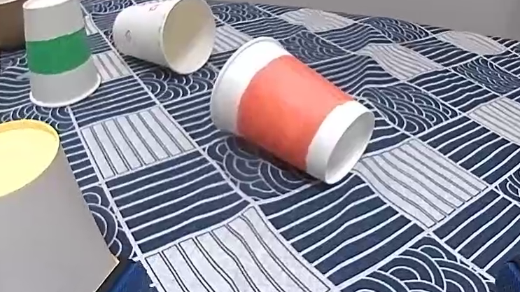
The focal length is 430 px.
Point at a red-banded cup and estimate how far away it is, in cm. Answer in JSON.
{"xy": [292, 110], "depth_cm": 25.8}
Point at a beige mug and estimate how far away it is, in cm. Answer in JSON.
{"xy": [3, 12], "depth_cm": 38.9}
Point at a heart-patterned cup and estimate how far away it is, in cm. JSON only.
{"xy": [168, 33], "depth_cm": 36.6}
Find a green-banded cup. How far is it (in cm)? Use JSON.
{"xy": [59, 57], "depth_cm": 31.7}
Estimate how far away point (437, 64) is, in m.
0.47
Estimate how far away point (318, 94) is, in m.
0.26
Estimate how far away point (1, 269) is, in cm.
12.8
